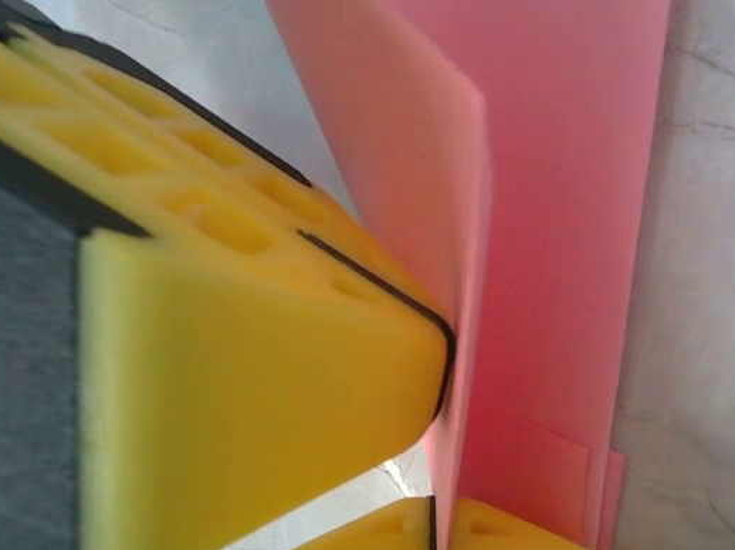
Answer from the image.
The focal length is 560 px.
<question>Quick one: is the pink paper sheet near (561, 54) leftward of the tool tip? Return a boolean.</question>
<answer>false</answer>
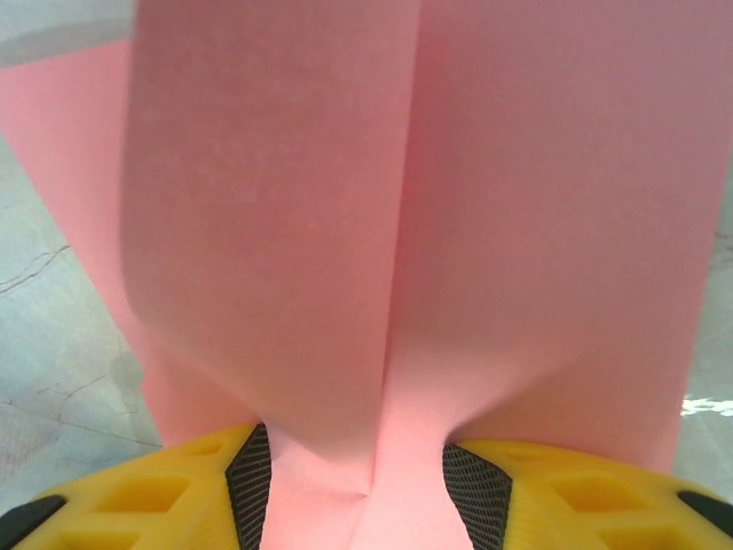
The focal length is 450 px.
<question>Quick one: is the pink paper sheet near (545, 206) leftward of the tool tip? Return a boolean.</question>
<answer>false</answer>
